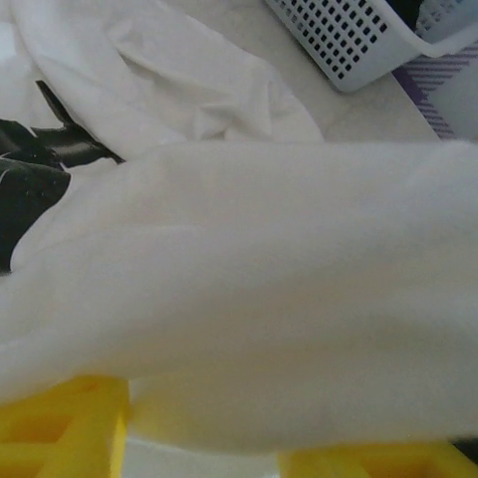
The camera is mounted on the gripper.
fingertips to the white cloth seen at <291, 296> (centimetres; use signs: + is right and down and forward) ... +1.6, -3.4, -1.1
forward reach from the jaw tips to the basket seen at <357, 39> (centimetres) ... 36.9
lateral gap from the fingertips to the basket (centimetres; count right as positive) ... +16.2
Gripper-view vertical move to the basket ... up
